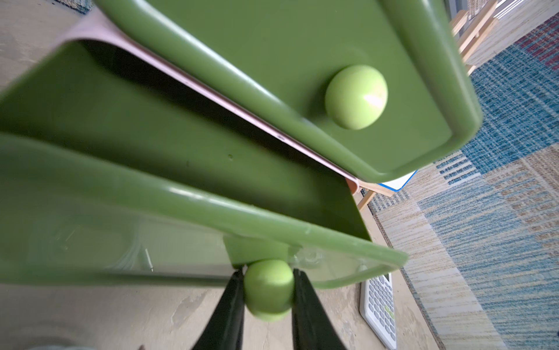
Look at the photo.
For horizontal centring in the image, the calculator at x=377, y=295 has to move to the left.
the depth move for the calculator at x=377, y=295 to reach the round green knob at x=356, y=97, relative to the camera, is closer
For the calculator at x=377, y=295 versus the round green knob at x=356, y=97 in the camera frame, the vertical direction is down.
